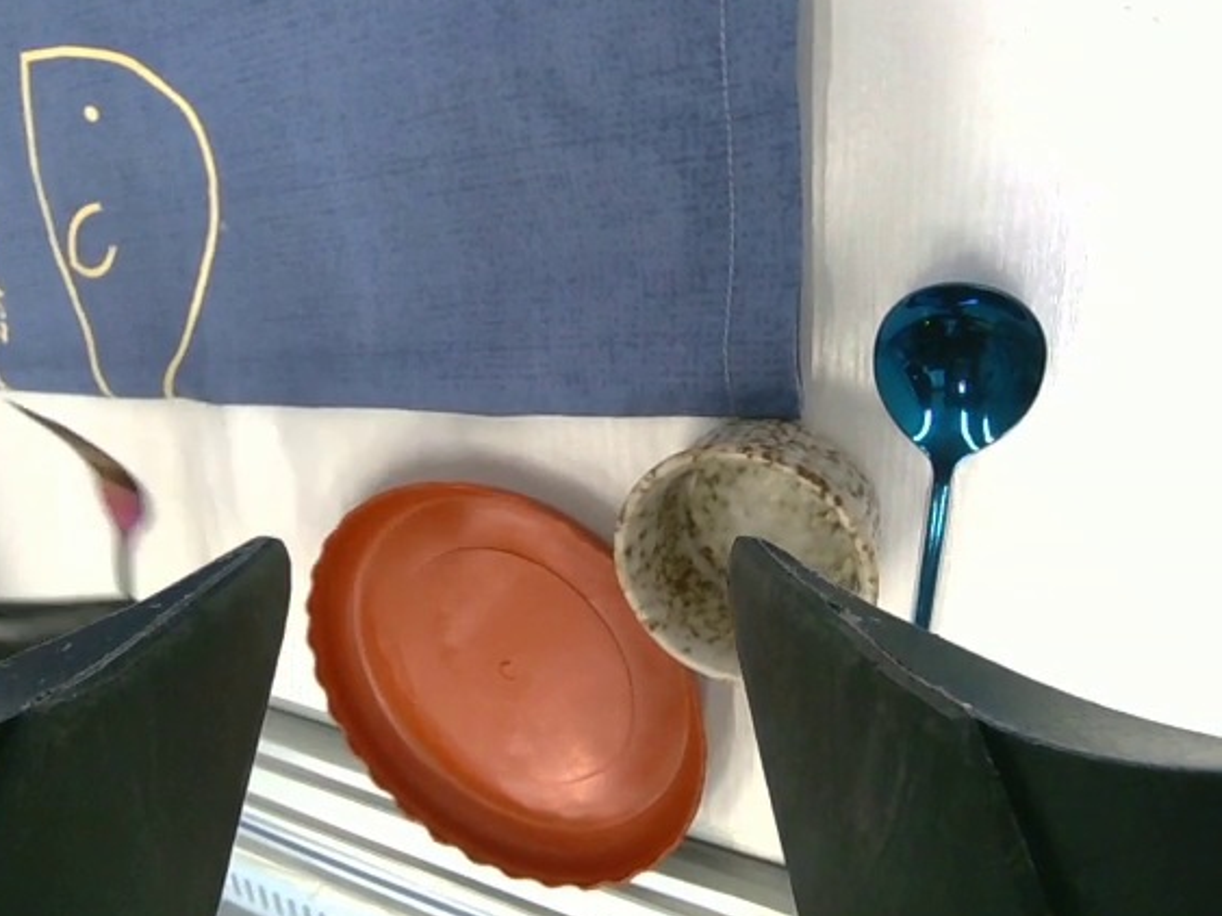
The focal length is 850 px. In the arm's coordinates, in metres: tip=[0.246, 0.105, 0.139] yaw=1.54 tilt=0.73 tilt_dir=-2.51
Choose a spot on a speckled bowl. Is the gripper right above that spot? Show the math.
Speckled bowl: at (752, 456)
Going straight down, the gripper lands at: (712, 387)
Gap right in the image: about 0.020 m
Gap up in the image: about -0.008 m
Image right, in the arm's axes = (cos(yaw), sin(yaw)) = (cos(1.54), sin(1.54)) = (0.031, 1.000)
Image up, in the arm's axes = (-sin(yaw), cos(yaw)) = (-1.000, 0.031)
Move = gap right * image right + gap up * image up = 0.020 * (0.031, 1.000) + (-0.008) * (-1.000, 0.031) = (0.009, 0.020) m
New position = tip + move = (0.246, 0.105) + (0.009, 0.020) = (0.255, 0.125) m
Distance to move = sqrt(0.009^2 + 0.020^2) = 0.022 m
Lined up (within 0.02 m)? 0.022 >= 0.02, so no
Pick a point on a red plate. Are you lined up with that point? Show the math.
Red plate: at (500, 691)
Going straight down, the gripper lands at: (712, 387)
Gap right in the image: about -0.080 m
Gap up in the image: about -0.141 m
Image right, in the arm's axes = (cos(yaw), sin(yaw)) = (cos(1.54), sin(1.54)) = (0.031, 1.000)
Image up, in the arm's axes = (-sin(yaw), cos(yaw)) = (-1.000, 0.031)
Move = gap right * image right + gap up * image up = -0.080 * (0.031, 1.000) + (-0.141) * (-1.000, 0.031) = (0.139, -0.084) m
New position = tip + move = (0.246, 0.105) + (0.139, -0.084) = (0.385, 0.021) m
Distance to move = sqrt(0.139^2 + (-0.084)^2) = 0.162 m
Lined up (within 0.02 m)? 0.162 >= 0.02, so no
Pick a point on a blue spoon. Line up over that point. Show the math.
Blue spoon: at (958, 348)
Going straight down, the gripper lands at: (712, 387)
Gap right in the image: about 0.063 m
Gap up in the image: about 0.023 m
Image right, in the arm's axes = (cos(yaw), sin(yaw)) = (cos(1.54), sin(1.54)) = (0.031, 1.000)
Image up, in the arm's axes = (-sin(yaw), cos(yaw)) = (-1.000, 0.031)
Move = gap right * image right + gap up * image up = 0.063 * (0.031, 1.000) + 0.023 * (-1.000, 0.031) = (-0.021, 0.064) m
New position = tip + move = (0.246, 0.105) + (-0.021, 0.064) = (0.225, 0.169) m
Distance to move = sqrt((-0.021)^2 + 0.064^2) = 0.067 m
Lined up before the move (within 0.02 m)? 0.067 >= 0.02, so no
